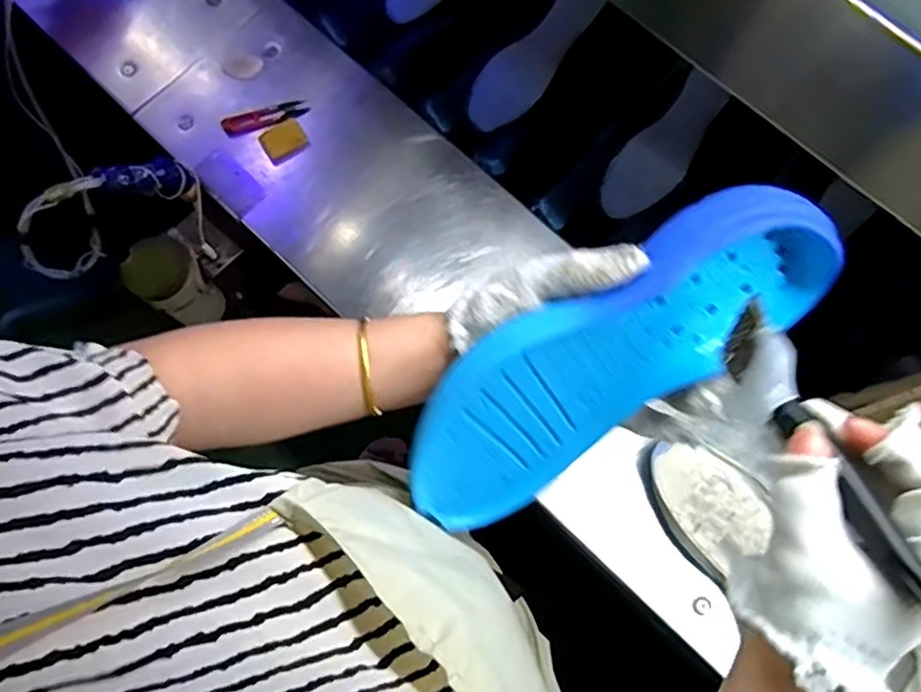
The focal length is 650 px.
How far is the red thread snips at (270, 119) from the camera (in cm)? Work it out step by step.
Endpoints: (222, 129), (307, 106)
Physical span ≈ 10.6 cm
Apparent span = √((307 - 222)² + (129 - 106)²) = 88 px
Distance = focal length · physical span / apparent span = 650 · 10.6 / 88 = 78.3 cm
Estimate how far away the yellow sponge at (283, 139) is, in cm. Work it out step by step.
Endpoints: (264, 152), (303, 129)
Physical span ≈ 5.3 cm
Apparent span = √((303 - 264)² + (152 - 129)²) = 45 px
Distance = focal length · physical span / apparent span = 650 · 5.3 / 45 = 76.6 cm
